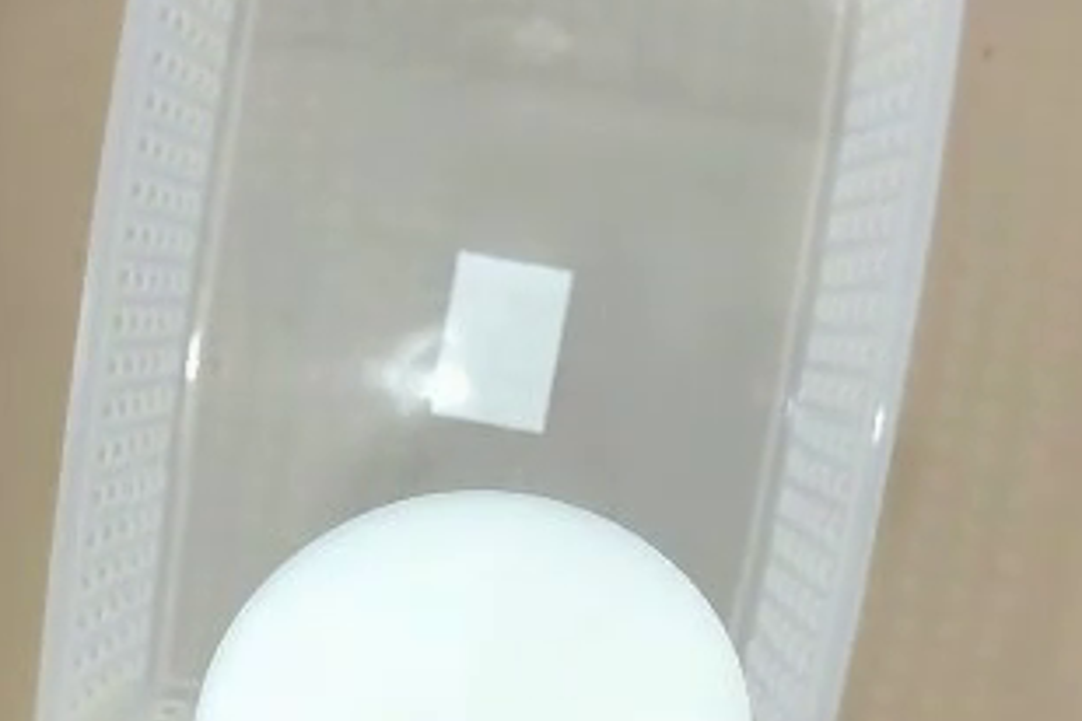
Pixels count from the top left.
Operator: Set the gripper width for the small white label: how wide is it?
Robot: Around 3.6cm.
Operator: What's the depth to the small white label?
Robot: Around 38.7cm.
